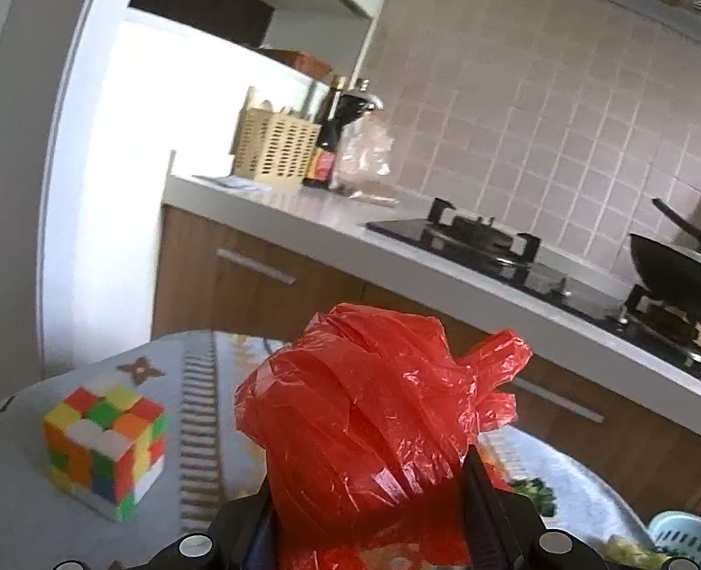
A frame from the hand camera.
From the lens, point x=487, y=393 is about thirteen centimetres away.
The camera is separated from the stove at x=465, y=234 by seventy-nine centimetres.
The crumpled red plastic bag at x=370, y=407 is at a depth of ten centimetres.
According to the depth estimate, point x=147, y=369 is thirty-three centimetres from the camera.
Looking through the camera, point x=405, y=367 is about eleven centimetres away.
